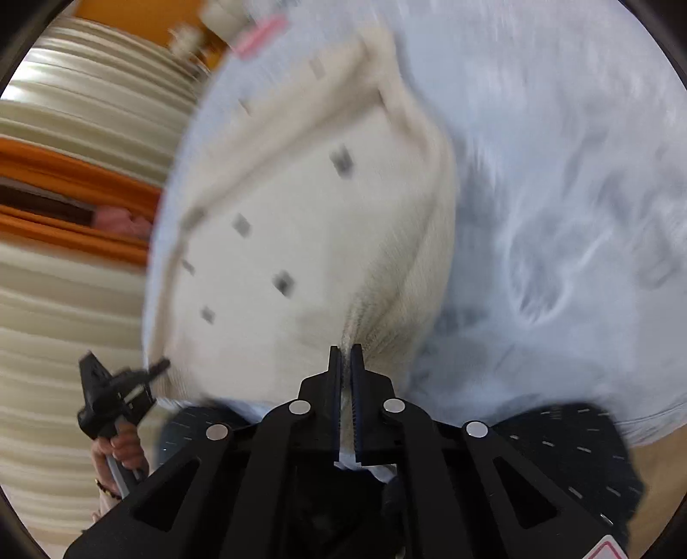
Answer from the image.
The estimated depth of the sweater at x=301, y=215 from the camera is 252 mm.
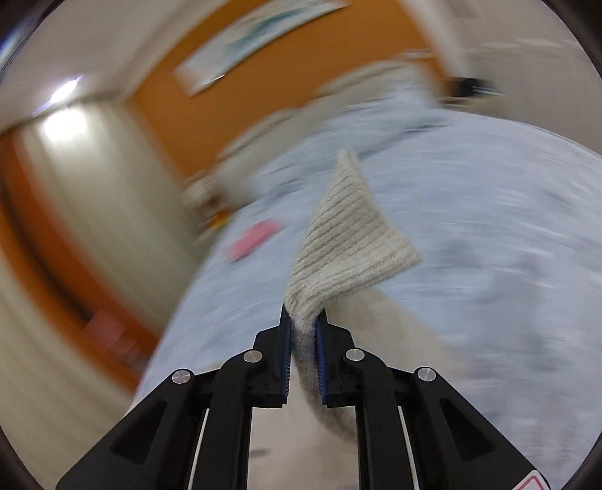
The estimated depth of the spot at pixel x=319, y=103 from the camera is 1352 mm.
